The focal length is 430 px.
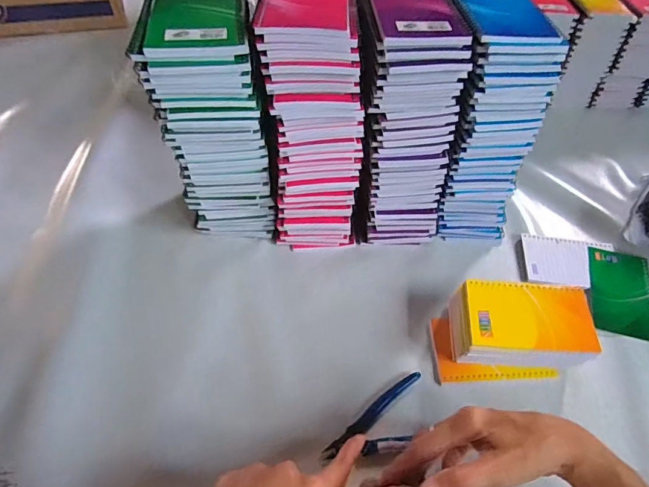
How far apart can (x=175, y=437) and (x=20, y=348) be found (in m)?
0.191

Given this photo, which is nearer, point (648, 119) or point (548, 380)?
point (548, 380)

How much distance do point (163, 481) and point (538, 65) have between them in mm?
520

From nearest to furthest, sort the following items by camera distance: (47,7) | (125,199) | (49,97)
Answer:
(125,199), (49,97), (47,7)

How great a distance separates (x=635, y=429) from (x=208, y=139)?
52.9 cm

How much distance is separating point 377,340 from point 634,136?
68.1cm

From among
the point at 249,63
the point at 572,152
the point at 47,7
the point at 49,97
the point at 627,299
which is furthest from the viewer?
the point at 47,7

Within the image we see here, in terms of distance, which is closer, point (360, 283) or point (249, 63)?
point (249, 63)

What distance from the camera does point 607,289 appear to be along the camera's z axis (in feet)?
1.683

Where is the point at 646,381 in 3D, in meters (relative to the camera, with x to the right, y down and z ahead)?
(0.357, 0.153, 0.434)

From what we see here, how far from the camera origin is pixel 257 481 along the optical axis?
12.07 inches

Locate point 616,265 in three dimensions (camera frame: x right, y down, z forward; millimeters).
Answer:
(393, 30, 528)

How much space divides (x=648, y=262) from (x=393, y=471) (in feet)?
1.490

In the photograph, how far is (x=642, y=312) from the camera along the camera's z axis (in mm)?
485

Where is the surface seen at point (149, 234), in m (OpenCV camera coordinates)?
(-0.218, -0.013, 0.600)

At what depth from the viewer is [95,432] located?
0.431 meters

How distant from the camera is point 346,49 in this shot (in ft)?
1.269

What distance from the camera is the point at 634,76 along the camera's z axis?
0.739 m

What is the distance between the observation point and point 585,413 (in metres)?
0.419

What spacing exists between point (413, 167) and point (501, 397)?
269 mm

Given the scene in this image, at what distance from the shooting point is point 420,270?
21.55 inches

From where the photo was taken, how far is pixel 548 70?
0.399 meters
